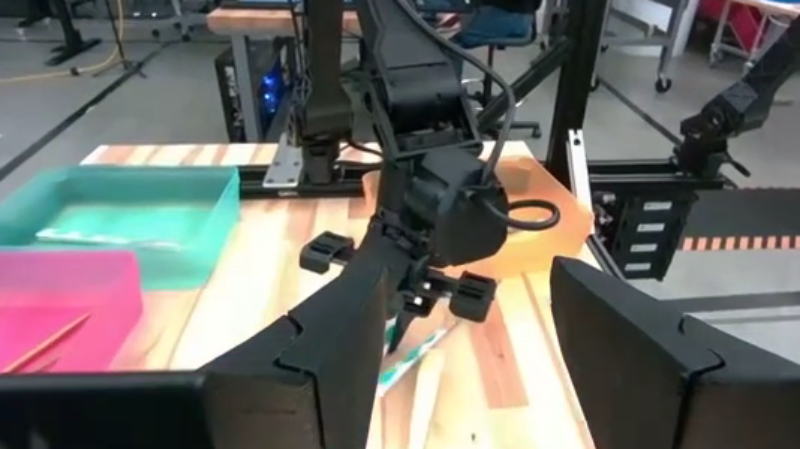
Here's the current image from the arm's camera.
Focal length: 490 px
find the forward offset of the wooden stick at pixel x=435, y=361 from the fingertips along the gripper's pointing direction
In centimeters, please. Approx. 29.3 cm.
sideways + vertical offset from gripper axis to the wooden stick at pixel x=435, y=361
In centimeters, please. Left: 0.1 cm and down: 26.3 cm.
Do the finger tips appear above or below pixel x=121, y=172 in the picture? Below.
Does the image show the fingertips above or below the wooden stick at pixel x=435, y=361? Above.
